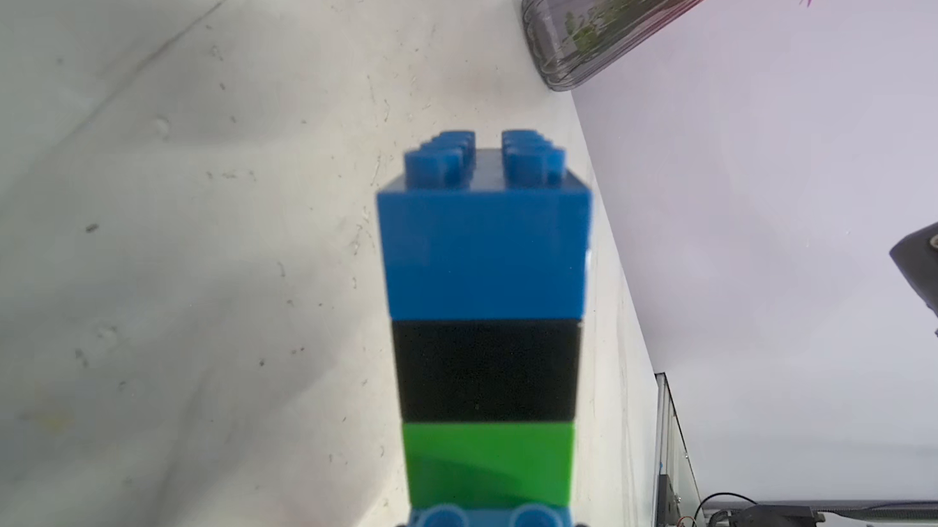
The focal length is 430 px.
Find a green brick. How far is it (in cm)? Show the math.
Location: (472, 464)
Edges: (407, 465), (571, 464)
Span in pixels = √((571 - 407)² + (465 - 464)²) = 164 px
Actual span ≈ 3.1 cm
Distance = focal length × actual span / span in pixels = 430 × 3.1 / 164 = 8.1 cm
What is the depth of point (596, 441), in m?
0.372
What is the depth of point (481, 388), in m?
0.074
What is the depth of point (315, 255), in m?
0.147
